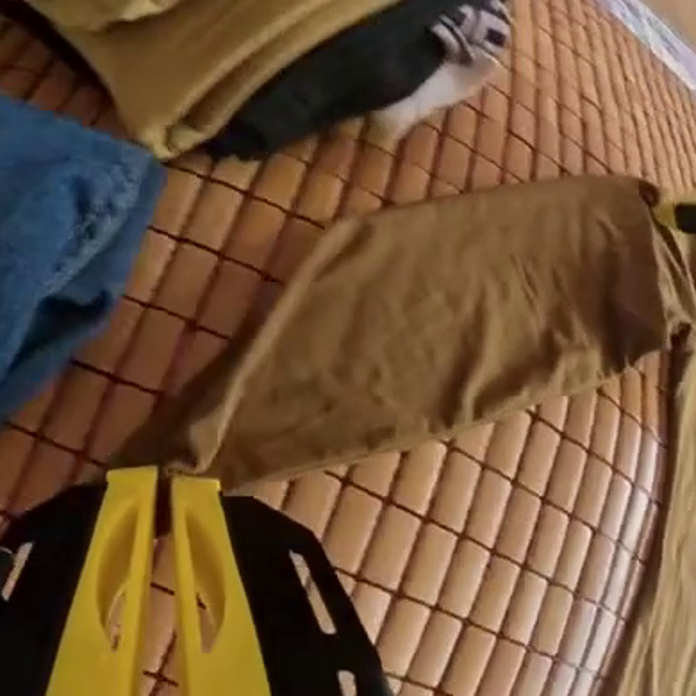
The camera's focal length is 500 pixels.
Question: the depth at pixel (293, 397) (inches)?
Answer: 11.6 in.

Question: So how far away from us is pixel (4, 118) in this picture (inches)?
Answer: 8.9 in.

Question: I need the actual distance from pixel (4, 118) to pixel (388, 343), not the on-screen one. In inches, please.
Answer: 10.4 in.

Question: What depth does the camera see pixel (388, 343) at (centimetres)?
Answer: 32.8 cm.

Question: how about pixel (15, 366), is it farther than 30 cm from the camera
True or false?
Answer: False.

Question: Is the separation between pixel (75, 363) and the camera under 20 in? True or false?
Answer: True.

